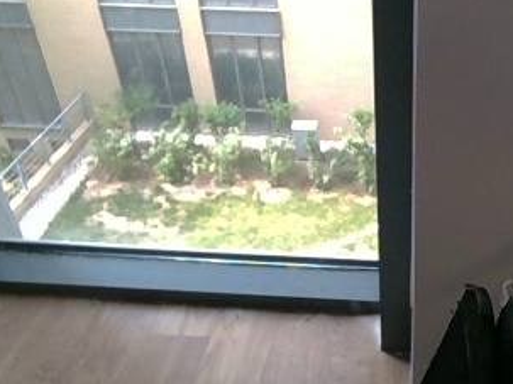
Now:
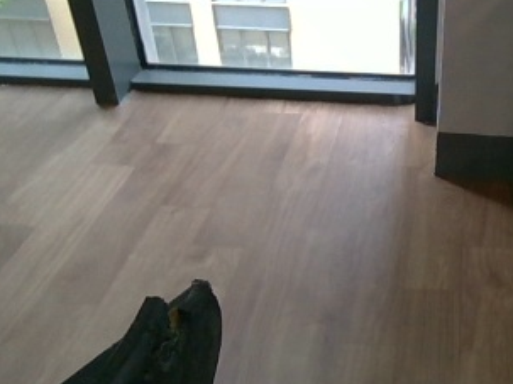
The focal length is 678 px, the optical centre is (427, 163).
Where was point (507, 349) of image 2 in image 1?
hidden
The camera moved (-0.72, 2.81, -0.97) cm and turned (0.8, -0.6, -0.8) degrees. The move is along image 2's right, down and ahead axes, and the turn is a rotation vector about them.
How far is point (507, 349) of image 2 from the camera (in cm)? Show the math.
Match in image 1: hidden, so can't triangulate
Depth ≈ 103.1 cm
